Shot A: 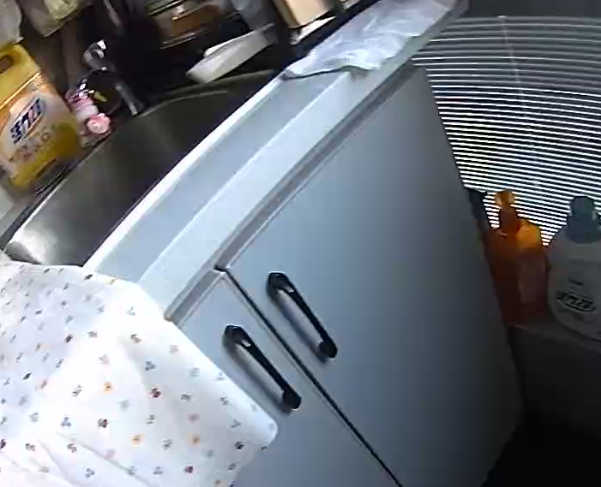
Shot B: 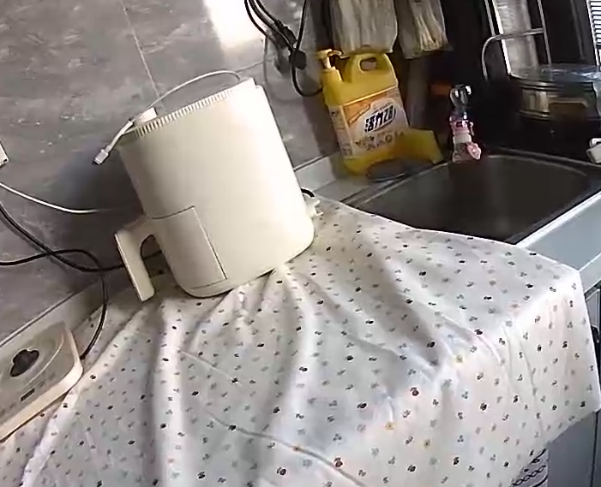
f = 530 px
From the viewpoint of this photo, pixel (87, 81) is 30.7 inches away.
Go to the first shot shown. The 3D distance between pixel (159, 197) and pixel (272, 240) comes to 4.3 inches.
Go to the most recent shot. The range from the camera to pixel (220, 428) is 18.2 inches.
